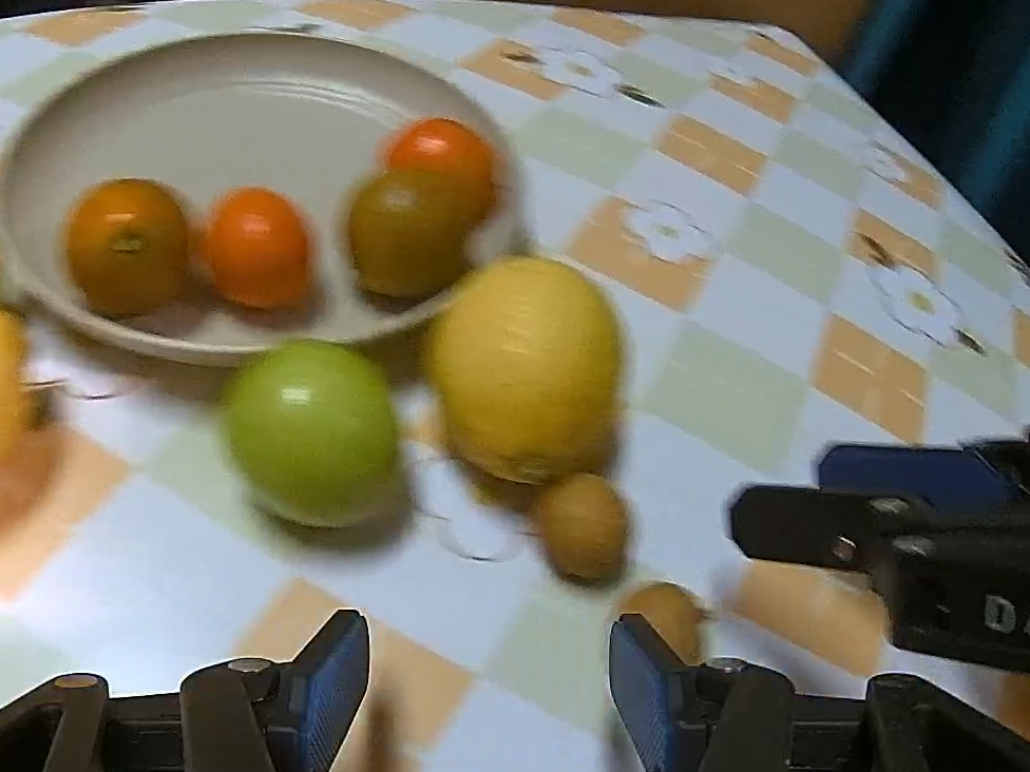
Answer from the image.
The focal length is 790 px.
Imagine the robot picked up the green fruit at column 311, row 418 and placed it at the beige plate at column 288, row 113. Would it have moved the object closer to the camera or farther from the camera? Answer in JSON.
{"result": "farther"}
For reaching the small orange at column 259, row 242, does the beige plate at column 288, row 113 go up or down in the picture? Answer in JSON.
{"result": "down"}
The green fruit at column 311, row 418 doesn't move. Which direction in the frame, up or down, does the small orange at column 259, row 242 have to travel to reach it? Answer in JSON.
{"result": "down"}
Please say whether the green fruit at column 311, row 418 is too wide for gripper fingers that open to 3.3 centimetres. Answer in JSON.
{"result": true}
